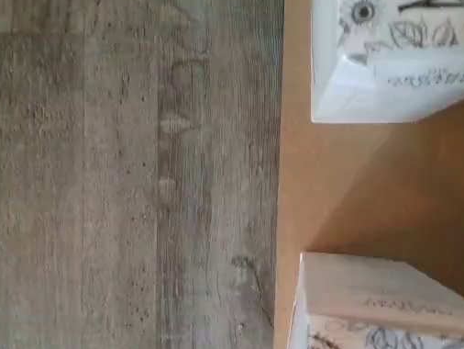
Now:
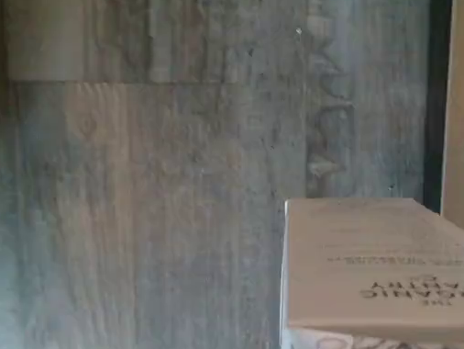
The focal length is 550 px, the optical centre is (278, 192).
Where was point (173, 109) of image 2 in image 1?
[13, 60]
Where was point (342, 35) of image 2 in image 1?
out of view
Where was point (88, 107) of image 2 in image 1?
out of view
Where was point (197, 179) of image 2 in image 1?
[37, 136]
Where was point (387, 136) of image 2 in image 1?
[244, 92]
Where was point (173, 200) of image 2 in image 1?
[10, 160]
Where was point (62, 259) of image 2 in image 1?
out of view
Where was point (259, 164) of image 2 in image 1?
[106, 121]
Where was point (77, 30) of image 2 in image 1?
out of view
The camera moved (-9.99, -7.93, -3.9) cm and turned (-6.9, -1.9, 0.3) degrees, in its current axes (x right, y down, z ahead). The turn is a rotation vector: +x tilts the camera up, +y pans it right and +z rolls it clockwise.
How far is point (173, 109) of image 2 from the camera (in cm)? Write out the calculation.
In image 1: (13, 60)
Lens distortion: small
Without the rotation = (13, 60) rotated by (6.9, 1.9, -0.3) degrees = (25, -8)
Disparity in x = 25 - 173 = -148 px
Pixels from centre = 25 - 278 = -253 px
Depth = (focal length × move right - pixels from centre × move ahead) / disparity = (550 × (-9.99) - (-253) × (-3.9)) / (-148) = (-5494.5 - 986.7) / (-148) = -6481.2 / (-148) = 43.8 cm
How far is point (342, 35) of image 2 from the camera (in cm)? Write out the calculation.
In image 1: out of view, so can't triangulate
Estimated depth ≈ 43.5 cm
